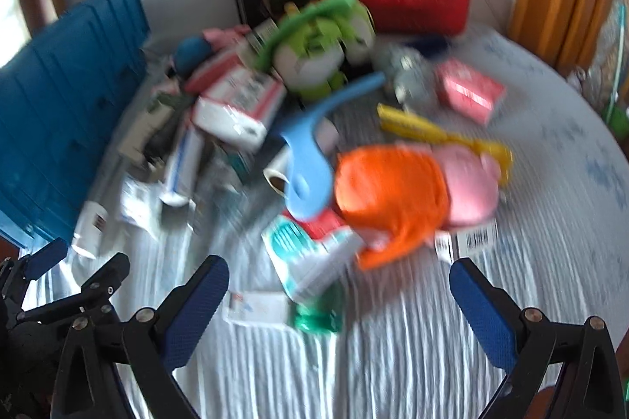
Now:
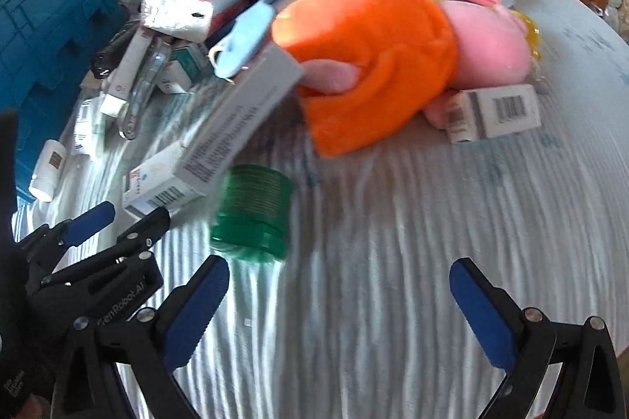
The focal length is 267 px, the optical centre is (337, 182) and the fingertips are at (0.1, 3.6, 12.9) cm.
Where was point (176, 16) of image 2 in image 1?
[231, 128]
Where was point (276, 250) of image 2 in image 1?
[336, 328]
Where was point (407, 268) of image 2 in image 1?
[407, 334]
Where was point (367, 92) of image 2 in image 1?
[394, 247]
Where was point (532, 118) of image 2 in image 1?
[491, 243]
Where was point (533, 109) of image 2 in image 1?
[493, 237]
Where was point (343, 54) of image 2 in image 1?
[382, 223]
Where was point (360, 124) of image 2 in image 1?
[387, 259]
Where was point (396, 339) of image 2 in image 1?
[401, 372]
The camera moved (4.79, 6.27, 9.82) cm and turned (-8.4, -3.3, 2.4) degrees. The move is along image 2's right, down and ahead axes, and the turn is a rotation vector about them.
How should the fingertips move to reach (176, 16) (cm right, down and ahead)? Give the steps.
Same point in image 1: (231, 128)
Lens distortion: too large to triangulate
Depth: about 19.2 cm
Right of the camera: about -16.0 cm
Down from the camera: about -16.6 cm
Offset = (right, down, depth) - fingertips = (-16.0, -16.6, 19.2) - (0.1, 3.6, 12.9) = (-16.1, -20.2, 6.3) cm
Would the fingertips close on that exact spot? no
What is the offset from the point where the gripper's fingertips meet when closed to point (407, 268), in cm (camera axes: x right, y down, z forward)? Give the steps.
Same point in image 1: (407, 334)
Lens distortion: too large to triangulate
Depth: about 13.4 cm
Right of the camera: about 3.7 cm
Down from the camera: about 4.6 cm
Offset = (right, down, depth) - fingertips = (3.7, 4.6, 13.4) - (0.1, 3.6, 12.9) = (3.6, 1.0, 0.5) cm
Would the fingertips close on that exact spot? maybe
